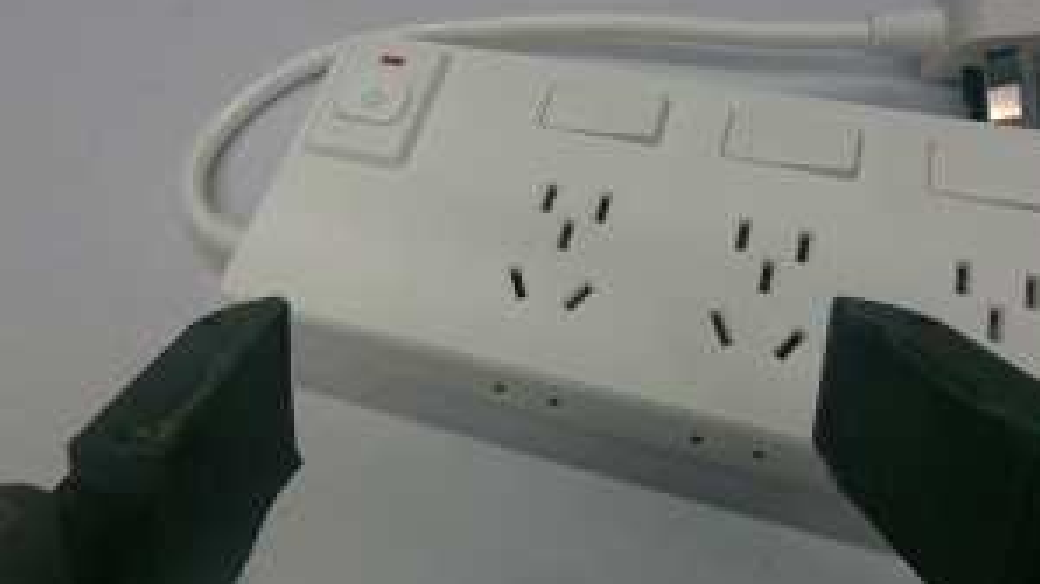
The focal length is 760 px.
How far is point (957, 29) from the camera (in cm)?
18.0
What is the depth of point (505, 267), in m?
0.170
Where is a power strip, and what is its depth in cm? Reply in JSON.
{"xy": [555, 236], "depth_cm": 17.2}
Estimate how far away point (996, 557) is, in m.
0.070
